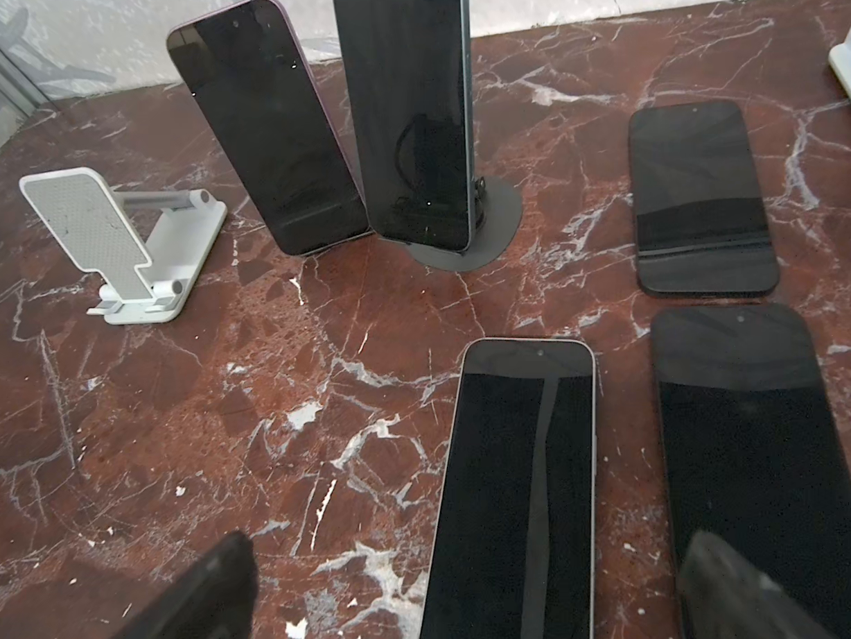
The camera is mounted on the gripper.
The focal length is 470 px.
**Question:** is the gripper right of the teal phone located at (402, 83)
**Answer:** Yes

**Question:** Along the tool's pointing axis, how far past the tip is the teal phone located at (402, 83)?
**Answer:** Close to 7.6 inches.

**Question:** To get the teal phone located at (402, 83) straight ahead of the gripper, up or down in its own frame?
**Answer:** Move the gripper up.

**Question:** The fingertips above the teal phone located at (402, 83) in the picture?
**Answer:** No.

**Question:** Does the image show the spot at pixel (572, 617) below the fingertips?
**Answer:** Yes.

